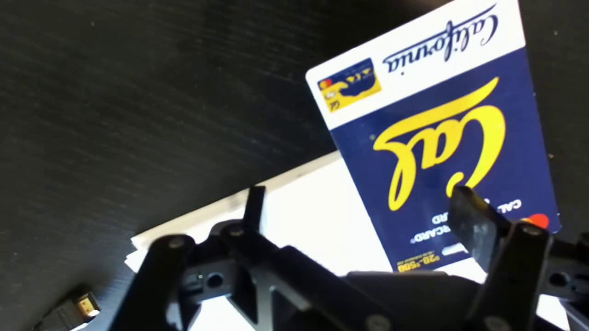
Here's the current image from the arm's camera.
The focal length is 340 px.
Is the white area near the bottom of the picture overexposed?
Yes, the white area is so bright that it looks washed out with almost no detail.

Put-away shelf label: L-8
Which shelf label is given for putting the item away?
Shelf L-8

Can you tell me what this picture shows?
A black robot gripper hovers over a dark wood-grain surface holding a blue and white card with yellow Cal lettering and some bright white paper-like material.

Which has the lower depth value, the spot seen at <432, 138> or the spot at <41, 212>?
The spot seen at <432, 138>.

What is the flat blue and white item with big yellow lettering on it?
It looks like a Cal-branded gift card or its card packaging.

